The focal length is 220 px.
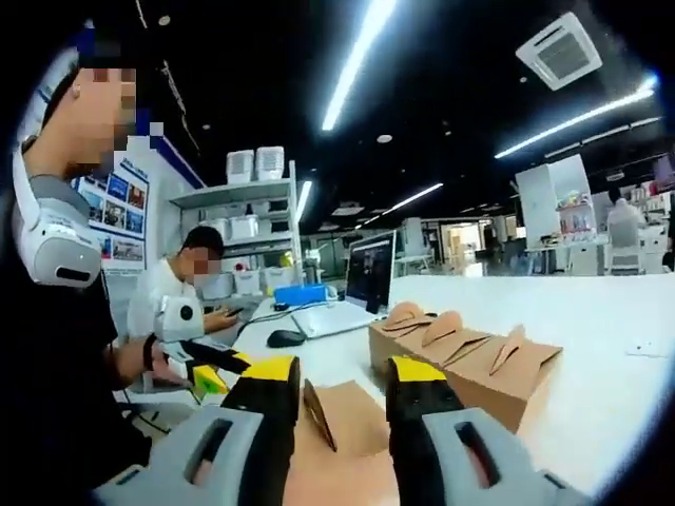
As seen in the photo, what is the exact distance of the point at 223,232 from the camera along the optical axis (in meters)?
2.080

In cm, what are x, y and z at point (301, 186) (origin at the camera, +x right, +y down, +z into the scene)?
(-85.1, -141.0, 436.9)

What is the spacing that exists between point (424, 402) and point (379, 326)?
0.287 meters

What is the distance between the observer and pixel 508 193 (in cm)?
416.8

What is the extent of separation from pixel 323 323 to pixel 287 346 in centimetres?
16.5

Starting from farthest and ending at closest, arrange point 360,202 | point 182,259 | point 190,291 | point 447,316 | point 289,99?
point 360,202, point 289,99, point 190,291, point 182,259, point 447,316

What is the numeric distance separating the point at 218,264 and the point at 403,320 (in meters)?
0.927

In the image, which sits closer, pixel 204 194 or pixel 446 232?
pixel 204 194

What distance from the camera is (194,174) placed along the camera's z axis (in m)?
2.694

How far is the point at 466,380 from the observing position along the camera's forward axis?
0.147 meters

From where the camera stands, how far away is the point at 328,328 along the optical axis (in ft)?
1.942

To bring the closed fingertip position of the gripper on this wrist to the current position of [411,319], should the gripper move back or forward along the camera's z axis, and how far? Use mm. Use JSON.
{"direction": "forward", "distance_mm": 198}

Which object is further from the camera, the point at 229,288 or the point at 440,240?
the point at 440,240

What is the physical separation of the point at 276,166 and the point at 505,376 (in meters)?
2.542

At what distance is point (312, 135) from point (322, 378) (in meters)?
3.145

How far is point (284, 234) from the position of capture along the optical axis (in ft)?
7.153

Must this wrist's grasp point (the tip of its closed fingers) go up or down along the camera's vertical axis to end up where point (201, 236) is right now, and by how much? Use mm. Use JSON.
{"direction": "up", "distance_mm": 137}

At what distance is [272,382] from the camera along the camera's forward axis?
76 millimetres

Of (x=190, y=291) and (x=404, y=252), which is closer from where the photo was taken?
(x=190, y=291)

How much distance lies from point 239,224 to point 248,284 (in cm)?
64.1

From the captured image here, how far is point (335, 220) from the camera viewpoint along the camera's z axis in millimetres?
5798

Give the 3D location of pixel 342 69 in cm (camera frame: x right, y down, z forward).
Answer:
(-0.3, -173.9, 154.3)

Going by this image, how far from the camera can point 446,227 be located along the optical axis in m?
4.876

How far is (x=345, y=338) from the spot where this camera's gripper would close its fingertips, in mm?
427

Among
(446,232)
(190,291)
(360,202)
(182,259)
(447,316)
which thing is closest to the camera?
(447,316)

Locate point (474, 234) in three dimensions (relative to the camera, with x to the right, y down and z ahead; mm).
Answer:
(3126, -478, 4619)

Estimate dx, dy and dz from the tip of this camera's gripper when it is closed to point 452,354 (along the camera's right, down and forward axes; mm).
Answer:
(101, 47, 63)
